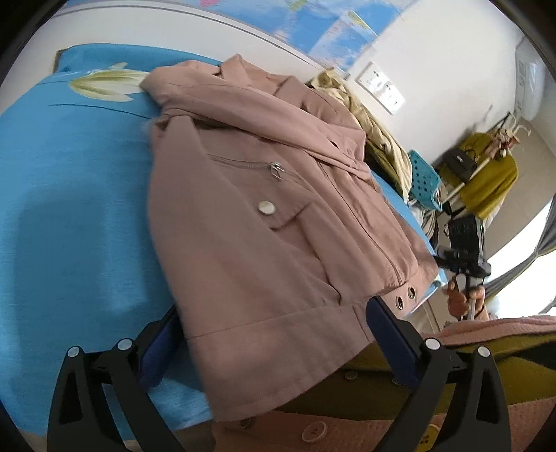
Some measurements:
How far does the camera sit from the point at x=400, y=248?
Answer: I'd estimate 9.6 in.
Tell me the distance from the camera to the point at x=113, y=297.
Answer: Close to 3.5 in.
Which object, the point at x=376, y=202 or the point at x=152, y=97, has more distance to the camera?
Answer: The point at x=376, y=202 is further away.
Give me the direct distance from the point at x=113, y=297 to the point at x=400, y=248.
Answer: Looks like 11.5 in.
